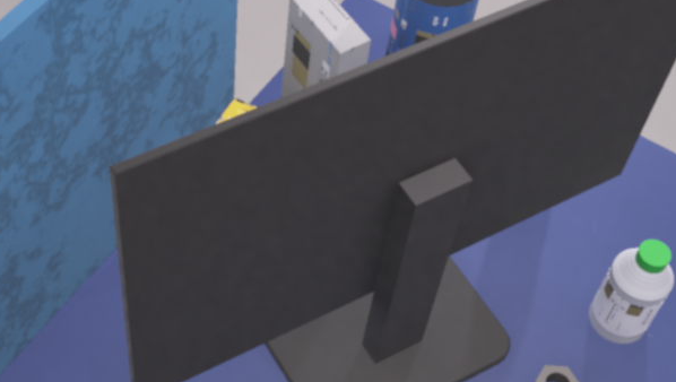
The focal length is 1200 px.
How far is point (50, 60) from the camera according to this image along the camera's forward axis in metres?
1.292

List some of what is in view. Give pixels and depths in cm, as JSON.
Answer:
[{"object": "bottle", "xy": [632, 293], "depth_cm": 115.9}, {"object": "nut", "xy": [561, 379], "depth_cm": 118.5}, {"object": "monitor", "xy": [393, 193], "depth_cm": 98.3}]

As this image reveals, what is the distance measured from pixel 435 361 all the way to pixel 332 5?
0.378 m

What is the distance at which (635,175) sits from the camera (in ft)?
4.453

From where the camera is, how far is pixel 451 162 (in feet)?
3.238

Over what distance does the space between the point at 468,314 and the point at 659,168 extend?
1.018 ft

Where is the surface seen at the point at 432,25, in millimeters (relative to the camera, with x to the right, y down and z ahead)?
(100, -176, 1289)

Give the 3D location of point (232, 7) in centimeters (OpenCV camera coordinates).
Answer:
(-14.5, -25.2, 164.6)

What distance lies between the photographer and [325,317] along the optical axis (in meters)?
1.201

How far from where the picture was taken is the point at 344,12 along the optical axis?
1.240 meters

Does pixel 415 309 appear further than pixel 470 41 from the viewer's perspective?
Yes

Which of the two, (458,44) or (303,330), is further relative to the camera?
(303,330)

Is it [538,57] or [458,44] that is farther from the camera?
[538,57]

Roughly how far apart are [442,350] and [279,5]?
1.640 metres

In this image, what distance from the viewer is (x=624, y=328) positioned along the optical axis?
1204mm

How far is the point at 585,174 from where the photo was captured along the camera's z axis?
45.99 inches

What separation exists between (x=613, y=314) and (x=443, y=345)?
16.9 cm

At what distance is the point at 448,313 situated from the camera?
3.994ft
